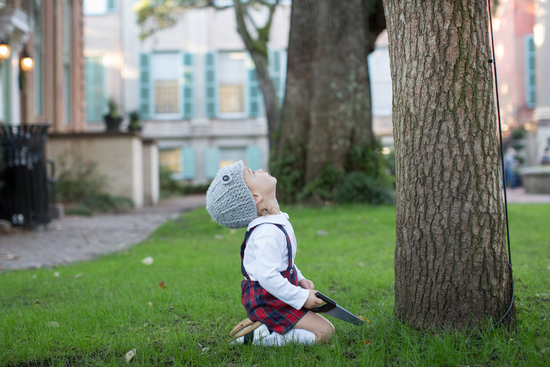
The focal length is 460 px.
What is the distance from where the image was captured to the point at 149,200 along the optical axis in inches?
583

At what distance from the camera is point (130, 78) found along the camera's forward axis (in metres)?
23.8

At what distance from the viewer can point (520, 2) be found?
76.7 feet

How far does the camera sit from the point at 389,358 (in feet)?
6.41

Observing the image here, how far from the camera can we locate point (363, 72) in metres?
8.52

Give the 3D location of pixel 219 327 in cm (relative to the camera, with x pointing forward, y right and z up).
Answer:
(255, -31, -80)

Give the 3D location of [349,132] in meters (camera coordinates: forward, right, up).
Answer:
(8.41, 1.35, 0.93)

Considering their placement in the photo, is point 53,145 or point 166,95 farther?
point 166,95

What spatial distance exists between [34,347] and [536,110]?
23433mm

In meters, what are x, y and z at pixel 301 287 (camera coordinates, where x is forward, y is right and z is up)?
(2.27, 0.13, -0.51)

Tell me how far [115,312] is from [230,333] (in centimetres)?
92

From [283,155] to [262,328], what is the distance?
263 inches

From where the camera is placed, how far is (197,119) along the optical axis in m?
23.9

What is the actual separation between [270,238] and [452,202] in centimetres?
82

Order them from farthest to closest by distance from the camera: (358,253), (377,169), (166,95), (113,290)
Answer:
(166,95), (377,169), (358,253), (113,290)

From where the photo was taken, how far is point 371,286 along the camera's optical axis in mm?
3268

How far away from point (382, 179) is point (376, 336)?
705 cm

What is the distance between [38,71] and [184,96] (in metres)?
11.4

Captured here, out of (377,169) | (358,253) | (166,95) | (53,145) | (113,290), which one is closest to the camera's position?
(113,290)

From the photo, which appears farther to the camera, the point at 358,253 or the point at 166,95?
the point at 166,95

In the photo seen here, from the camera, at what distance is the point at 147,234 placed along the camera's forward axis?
7.16 metres

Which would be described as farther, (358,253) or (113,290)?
(358,253)

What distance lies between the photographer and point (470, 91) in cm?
203
